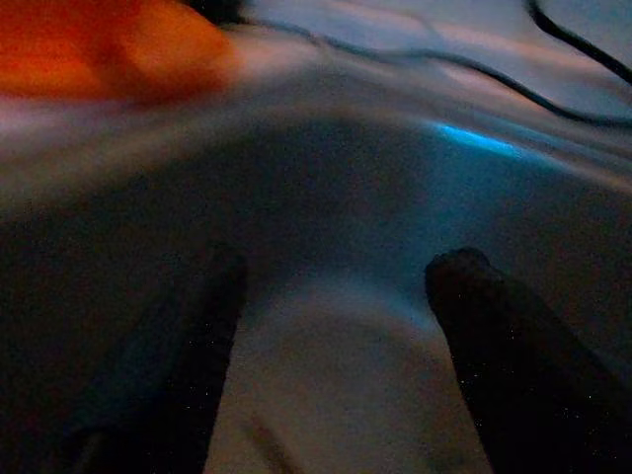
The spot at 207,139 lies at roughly 21.5 centimetres from the camera.
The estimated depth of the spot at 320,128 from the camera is 26.7 centimetres.
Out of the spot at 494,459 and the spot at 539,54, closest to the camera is the spot at 494,459.
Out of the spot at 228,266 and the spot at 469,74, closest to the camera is the spot at 228,266.
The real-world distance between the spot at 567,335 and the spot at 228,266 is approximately 6.7 centimetres.
